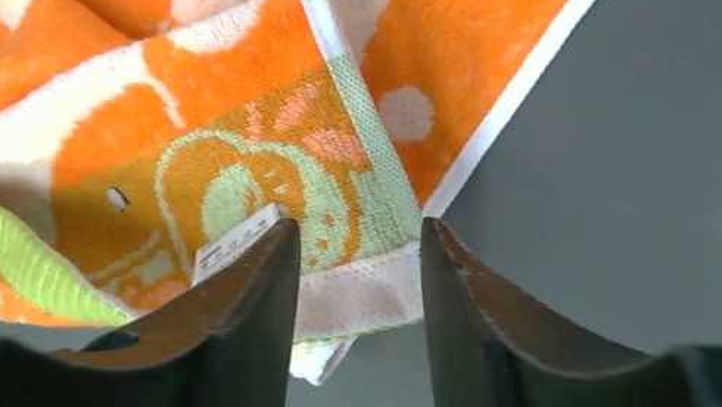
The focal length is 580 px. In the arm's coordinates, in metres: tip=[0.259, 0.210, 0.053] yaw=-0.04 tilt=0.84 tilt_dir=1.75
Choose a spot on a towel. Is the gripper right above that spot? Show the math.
Towel: at (192, 11)
Spot straight below the gripper: (374, 219)
Gap right in the picture ≈ -0.060 m
Gap up in the picture ≈ 0.062 m
Picture right, in the arm's axes = (cos(yaw), sin(yaw)) = (cos(-0.04), sin(-0.04)) = (0.999, -0.040)
Picture up, in the arm's axes = (-sin(yaw), cos(yaw)) = (0.040, 0.999)
Move = gap right × picture right + gap up × picture up = -0.060 × (0.999, -0.040) + 0.062 × (0.040, 0.999) = (-0.057, 0.064) m
Target = tip + move = (0.259, 0.210) + (-0.057, 0.064) = (0.202, 0.274) m
Distance to move = √((-0.057)² + 0.064²) = 0.086 m
Lined up (within 0.02 m)? 0.086 ≥ 0.02, so no
